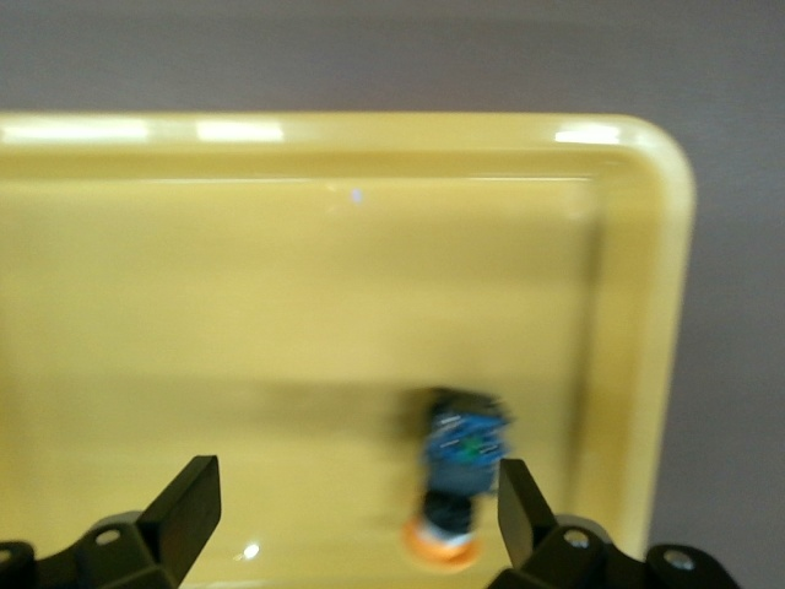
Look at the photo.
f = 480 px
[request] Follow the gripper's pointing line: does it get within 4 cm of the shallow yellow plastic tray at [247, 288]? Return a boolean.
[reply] False
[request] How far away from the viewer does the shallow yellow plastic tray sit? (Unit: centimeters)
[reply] 22.1
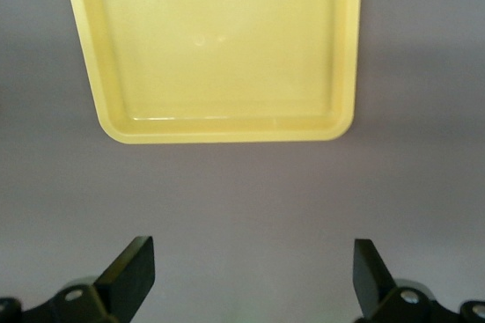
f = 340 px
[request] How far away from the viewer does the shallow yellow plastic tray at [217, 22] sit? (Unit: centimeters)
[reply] 42.6
